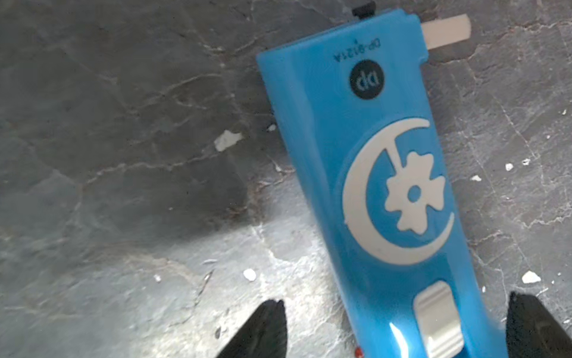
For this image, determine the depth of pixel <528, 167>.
12.3 centimeters.

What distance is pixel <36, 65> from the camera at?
Somewhere near 10.2 centimeters.

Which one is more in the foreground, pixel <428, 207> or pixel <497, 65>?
The nearer one is pixel <428, 207>.

